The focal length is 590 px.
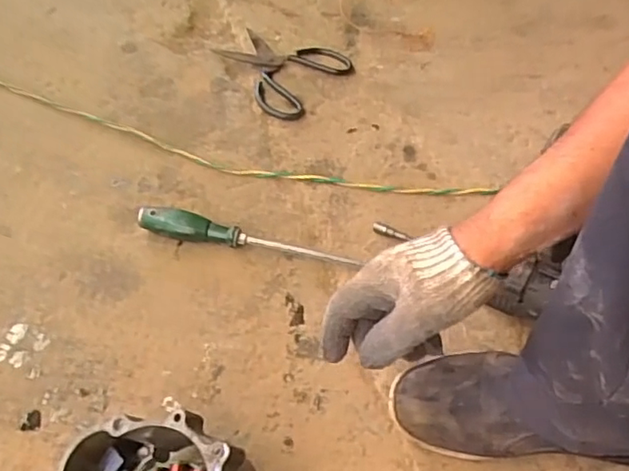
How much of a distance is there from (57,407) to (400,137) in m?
0.519

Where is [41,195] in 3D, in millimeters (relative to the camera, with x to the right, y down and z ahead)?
(-330, -48, 722)

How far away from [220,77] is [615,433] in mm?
657

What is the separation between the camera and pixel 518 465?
1.768ft

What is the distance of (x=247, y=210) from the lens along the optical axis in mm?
709

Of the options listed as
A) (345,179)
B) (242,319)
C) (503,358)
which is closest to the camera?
(503,358)

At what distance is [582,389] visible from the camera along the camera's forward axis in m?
0.439

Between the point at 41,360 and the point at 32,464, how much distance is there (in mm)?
101

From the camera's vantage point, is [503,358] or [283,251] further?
[283,251]

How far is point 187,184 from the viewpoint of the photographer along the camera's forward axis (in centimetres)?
72.5

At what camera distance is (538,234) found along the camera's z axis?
1.379 feet

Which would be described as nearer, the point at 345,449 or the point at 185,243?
the point at 345,449

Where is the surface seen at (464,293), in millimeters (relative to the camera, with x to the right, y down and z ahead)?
(109, 42, 418)

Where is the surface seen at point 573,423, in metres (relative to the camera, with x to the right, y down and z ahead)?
(0.207, 0.150, 0.460)

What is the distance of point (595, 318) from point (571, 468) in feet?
0.736

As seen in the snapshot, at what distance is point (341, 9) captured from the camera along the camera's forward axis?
35.95 inches

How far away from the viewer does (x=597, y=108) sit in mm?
411

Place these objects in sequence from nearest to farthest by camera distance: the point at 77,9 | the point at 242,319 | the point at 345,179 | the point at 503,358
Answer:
the point at 503,358, the point at 242,319, the point at 345,179, the point at 77,9

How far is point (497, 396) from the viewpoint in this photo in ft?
1.702

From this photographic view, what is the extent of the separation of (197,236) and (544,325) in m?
0.388

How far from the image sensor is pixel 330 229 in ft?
2.270

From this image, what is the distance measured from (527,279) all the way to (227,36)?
603 mm
